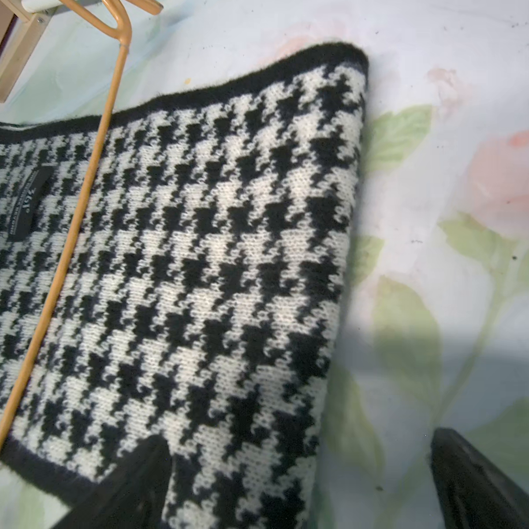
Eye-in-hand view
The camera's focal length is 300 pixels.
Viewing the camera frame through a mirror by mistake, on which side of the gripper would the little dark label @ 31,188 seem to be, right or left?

right

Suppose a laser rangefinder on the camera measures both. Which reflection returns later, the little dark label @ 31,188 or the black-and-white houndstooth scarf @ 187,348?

the little dark label

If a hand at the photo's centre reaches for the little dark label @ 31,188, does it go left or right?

left

